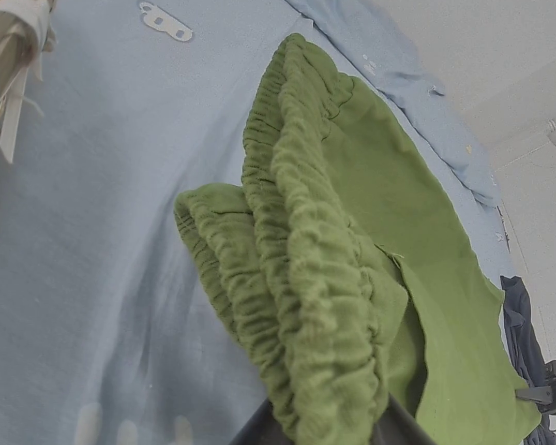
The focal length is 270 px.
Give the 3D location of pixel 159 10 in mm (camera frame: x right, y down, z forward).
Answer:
(-99, -163, 174)

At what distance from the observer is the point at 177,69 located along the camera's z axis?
0.528 ft

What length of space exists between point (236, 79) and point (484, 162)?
790mm

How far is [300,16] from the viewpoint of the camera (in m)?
0.36

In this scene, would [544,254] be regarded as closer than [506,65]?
Yes

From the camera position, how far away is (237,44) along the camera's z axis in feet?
0.70

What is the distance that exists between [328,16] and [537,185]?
1.09m

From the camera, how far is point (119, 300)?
0.305 feet

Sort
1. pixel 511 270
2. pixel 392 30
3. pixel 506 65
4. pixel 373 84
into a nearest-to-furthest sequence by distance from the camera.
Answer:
pixel 373 84
pixel 392 30
pixel 511 270
pixel 506 65

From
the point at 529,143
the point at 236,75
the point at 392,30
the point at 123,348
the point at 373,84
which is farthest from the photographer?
the point at 529,143

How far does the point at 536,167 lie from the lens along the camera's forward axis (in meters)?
0.81

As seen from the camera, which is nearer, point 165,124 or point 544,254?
point 165,124

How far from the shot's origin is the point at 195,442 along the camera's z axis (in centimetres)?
8.4

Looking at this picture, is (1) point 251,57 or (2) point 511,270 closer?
(1) point 251,57

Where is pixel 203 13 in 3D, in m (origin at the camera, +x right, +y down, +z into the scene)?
(-0.074, -0.186, 0.206)

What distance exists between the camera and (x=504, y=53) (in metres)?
1.02

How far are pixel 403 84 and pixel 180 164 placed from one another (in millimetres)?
492

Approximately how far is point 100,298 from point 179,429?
0.183ft

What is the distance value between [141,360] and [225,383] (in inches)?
1.40

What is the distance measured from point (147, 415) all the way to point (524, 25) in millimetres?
1915

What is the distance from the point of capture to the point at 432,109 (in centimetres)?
50.1

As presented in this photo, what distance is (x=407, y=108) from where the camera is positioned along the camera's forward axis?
466 mm

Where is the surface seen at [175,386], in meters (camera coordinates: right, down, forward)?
(-0.041, 0.061, 0.091)
